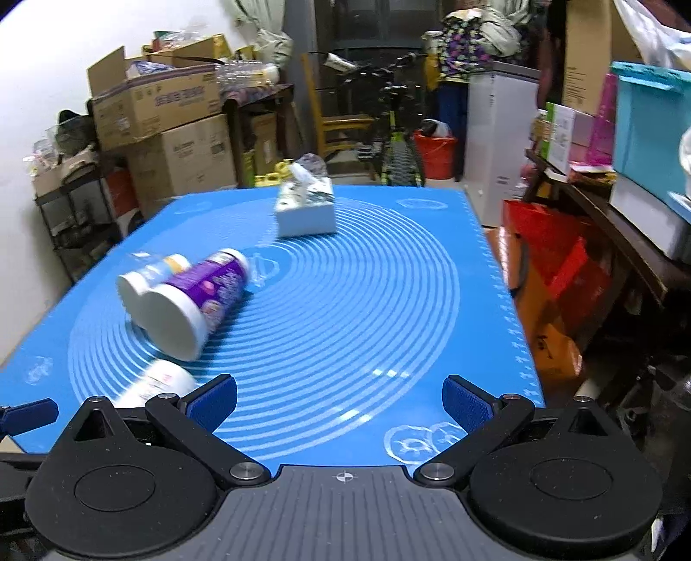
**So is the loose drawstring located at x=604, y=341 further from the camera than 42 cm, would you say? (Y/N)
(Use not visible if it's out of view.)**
not visible

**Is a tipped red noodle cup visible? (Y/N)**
N

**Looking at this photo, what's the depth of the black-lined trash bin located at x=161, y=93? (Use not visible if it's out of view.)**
not visible

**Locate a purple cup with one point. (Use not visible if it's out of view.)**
x=196, y=302

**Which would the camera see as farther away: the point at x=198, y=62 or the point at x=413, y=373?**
the point at x=198, y=62

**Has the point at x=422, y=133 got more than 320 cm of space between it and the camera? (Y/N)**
N

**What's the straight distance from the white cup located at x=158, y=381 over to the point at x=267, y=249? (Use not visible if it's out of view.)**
approx. 29.1 cm

